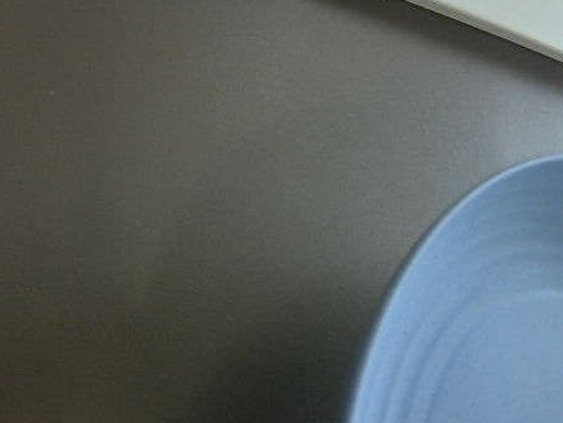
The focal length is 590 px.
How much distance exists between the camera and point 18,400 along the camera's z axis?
0.168 metres

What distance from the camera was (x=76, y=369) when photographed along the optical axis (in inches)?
6.93

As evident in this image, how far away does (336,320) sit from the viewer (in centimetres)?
21.9

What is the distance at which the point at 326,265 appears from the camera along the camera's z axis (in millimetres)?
222

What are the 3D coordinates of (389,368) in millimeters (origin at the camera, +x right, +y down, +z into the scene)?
(32, 47, 177)

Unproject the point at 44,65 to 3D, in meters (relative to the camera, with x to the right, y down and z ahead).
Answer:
(-0.075, -0.046, 0.186)

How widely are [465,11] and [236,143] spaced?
13.0cm

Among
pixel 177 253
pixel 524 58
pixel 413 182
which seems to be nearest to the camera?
pixel 177 253

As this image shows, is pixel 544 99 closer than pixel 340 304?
No

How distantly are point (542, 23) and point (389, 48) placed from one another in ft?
0.333

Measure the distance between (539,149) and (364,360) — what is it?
0.179 meters

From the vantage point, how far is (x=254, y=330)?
20.4cm

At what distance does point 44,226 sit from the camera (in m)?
0.179

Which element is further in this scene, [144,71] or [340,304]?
[340,304]

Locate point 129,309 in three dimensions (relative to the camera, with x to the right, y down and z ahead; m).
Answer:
(-0.048, 0.031, 0.186)

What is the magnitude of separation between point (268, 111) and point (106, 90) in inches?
2.33

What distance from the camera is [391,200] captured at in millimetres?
241

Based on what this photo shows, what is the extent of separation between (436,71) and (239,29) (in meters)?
0.096

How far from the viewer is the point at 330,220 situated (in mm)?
226

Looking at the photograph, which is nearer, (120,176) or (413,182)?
(120,176)

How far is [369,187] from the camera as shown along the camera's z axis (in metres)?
0.237

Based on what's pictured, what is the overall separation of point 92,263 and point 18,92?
2.26 inches

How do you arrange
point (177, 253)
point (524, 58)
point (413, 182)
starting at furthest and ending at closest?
point (524, 58)
point (413, 182)
point (177, 253)
